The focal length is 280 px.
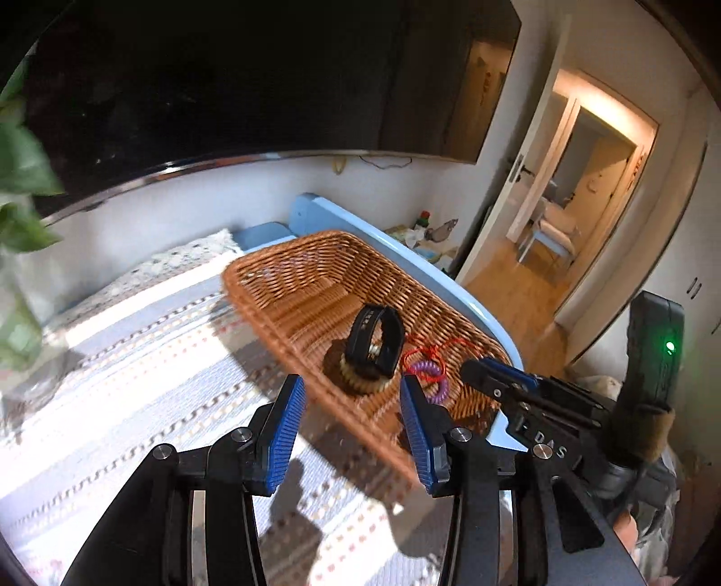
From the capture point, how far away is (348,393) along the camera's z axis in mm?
256

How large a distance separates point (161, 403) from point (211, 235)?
273 millimetres

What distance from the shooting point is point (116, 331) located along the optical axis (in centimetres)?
23.8

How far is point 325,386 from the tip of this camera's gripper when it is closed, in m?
0.077

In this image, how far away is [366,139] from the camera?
0.356 m

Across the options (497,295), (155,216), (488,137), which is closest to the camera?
(155,216)

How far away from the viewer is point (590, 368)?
1303 mm

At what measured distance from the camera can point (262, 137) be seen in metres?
0.243

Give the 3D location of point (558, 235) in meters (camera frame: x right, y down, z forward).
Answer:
(2.119, -0.752, 2.258)

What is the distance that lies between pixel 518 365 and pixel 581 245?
3390 mm

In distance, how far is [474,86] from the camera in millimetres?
437

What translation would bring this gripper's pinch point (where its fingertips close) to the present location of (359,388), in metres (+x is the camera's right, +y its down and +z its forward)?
(0.005, 0.041, 0.125)

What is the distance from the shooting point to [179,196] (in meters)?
0.301

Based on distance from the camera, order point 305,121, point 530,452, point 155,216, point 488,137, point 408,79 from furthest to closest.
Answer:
point 488,137 > point 408,79 > point 155,216 > point 305,121 > point 530,452

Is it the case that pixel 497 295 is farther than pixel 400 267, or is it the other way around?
pixel 497 295

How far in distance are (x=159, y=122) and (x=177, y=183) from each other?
0.502 feet

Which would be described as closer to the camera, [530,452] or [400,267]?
[530,452]

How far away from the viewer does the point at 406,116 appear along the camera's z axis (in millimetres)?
376

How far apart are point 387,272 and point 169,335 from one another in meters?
0.273

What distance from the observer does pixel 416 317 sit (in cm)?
33.0

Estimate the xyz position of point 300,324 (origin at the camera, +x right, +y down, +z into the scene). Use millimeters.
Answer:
(-59, 18, 302)

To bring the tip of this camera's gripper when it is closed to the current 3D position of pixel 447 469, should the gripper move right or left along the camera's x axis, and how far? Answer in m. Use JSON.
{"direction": "right", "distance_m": 0.027}

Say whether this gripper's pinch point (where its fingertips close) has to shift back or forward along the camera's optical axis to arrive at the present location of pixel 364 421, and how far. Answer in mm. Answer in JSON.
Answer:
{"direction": "forward", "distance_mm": 57}

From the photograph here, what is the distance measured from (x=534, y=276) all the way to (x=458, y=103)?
2626mm

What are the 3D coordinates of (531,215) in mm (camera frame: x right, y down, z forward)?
(2159, -1132, 2751)

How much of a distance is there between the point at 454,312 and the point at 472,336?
0.117ft
